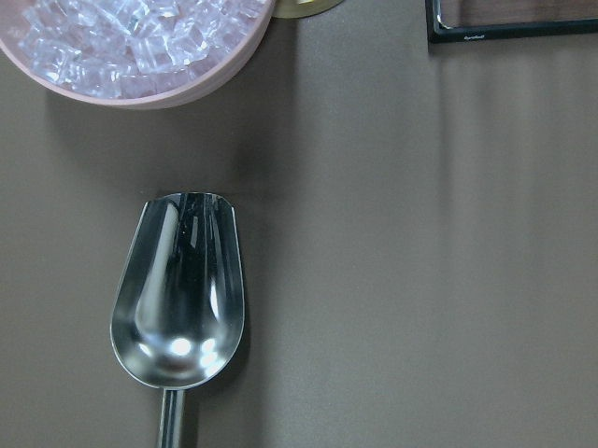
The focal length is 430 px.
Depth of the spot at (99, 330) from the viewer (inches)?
14.0 in, roughly.
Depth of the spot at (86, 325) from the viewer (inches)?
14.0 in, roughly.
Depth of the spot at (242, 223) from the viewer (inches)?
14.0 in, roughly.
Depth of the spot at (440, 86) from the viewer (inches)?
13.9 in, roughly.
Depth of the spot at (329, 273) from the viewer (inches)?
13.8 in, roughly.
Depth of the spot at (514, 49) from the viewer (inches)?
13.8 in, roughly.
